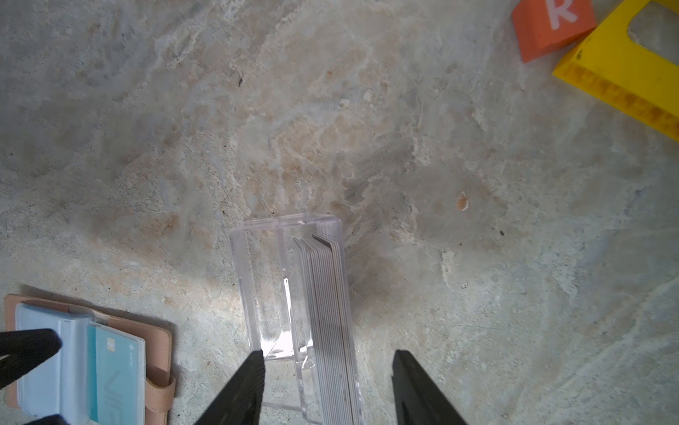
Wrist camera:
the teal credit card side relative to gripper (left/right): left
end effector approach distance the teal credit card: 65 millimetres
the tan card holder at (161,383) left/right of gripper: left
axial distance tip to the tan card holder: 64 millimetres
